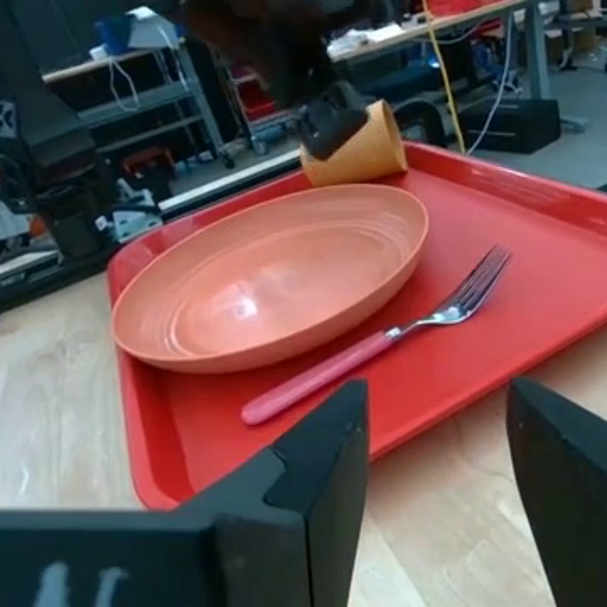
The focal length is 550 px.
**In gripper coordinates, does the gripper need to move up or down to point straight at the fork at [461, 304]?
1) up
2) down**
2

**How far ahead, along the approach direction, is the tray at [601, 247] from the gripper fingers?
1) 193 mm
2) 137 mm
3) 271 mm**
3

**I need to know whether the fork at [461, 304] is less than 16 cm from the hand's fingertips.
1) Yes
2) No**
2

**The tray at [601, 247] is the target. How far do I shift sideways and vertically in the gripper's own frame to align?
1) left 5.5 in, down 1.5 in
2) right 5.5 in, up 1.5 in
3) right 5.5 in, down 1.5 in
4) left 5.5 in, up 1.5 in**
3

